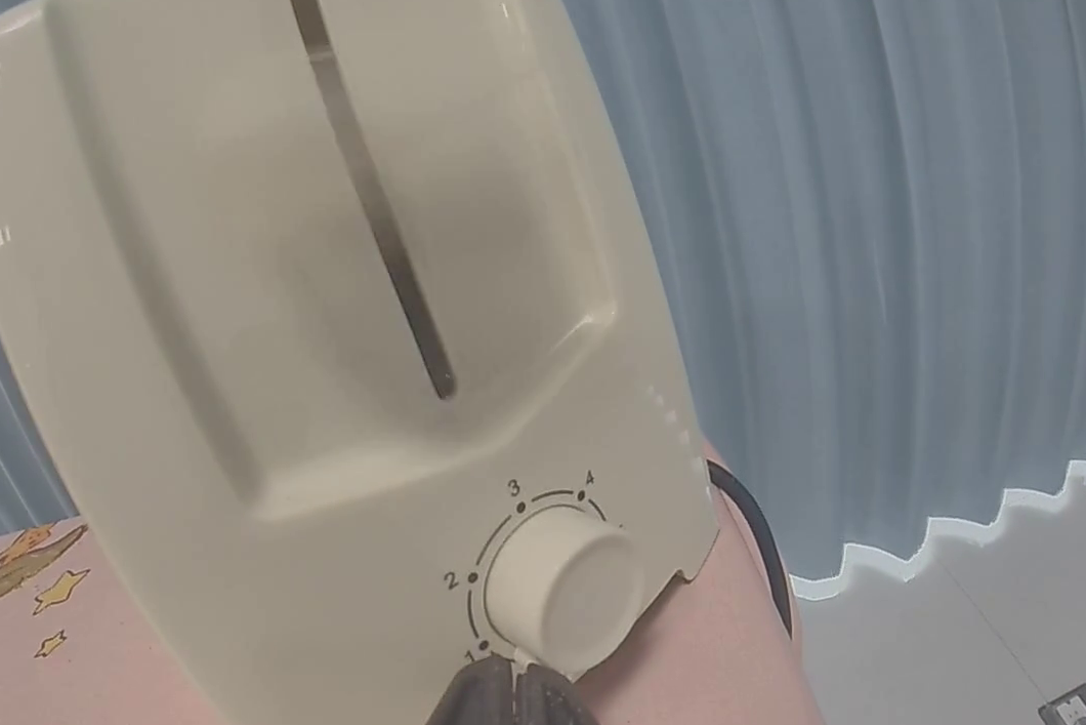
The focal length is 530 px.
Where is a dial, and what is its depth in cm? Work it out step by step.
Location: (569, 588)
Edges: (520, 650), (612, 526)
Apparent span = sqrt((612 - 520)^2 + (650 - 526)^2) = 154 px
Real span ≈ 2.7 cm
Distance from the camera = focal length * real span / apparent span = 530 * 2.7 / 154 = 9.3 cm
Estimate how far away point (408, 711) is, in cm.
8.5
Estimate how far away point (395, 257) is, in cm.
8.2
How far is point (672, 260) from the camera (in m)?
0.739
